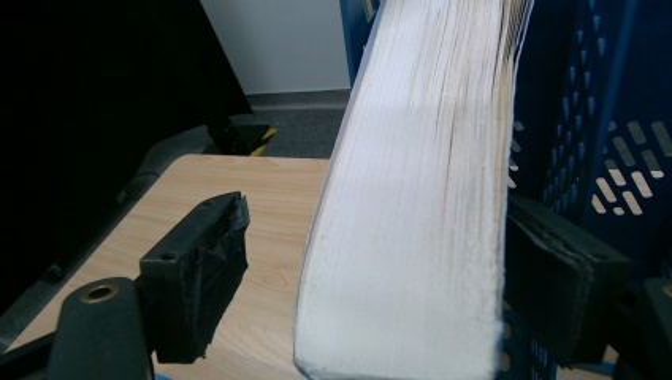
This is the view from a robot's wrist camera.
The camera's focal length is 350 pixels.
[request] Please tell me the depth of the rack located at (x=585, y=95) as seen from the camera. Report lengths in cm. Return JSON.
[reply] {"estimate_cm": 14}
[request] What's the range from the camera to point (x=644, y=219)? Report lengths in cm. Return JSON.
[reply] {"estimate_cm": 24}
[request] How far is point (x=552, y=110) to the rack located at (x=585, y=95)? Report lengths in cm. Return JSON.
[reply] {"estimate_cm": 8}
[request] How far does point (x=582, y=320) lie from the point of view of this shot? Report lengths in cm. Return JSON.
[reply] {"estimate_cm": 6}
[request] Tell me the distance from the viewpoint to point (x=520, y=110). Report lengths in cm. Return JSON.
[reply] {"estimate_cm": 22}
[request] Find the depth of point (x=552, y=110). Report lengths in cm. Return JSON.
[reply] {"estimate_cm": 21}
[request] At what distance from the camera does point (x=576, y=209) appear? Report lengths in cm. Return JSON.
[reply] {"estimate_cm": 14}
